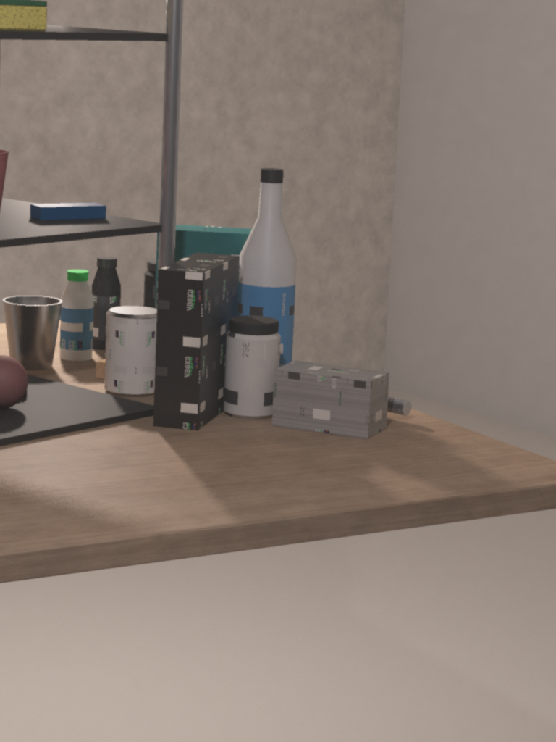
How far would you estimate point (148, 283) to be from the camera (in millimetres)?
2812

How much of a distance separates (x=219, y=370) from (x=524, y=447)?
11.412ft

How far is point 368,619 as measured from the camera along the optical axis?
4122mm

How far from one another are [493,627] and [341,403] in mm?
1905

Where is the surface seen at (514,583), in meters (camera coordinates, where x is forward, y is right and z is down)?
(4.418, 0.554, 0.498)

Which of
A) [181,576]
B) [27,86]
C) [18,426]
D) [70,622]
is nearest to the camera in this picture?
[18,426]

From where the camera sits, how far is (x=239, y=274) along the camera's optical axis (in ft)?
8.236

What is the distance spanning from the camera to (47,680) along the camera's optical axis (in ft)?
12.064

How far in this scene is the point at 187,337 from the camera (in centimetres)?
229.3

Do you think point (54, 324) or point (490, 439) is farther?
point (54, 324)

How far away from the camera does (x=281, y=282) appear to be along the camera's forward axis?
8.145 feet

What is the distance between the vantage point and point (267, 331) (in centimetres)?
236.3

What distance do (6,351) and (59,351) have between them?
0.077m

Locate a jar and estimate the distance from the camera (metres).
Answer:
(251, 367), 2.364 metres

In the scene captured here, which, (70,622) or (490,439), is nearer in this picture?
(490,439)

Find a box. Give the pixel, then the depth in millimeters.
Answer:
(193, 338), 2291 millimeters

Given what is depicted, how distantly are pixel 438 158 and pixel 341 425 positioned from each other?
4.016 metres

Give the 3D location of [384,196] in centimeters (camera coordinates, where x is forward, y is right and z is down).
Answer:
(639.8, 36.0, -59.1)

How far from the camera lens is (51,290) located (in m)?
5.667
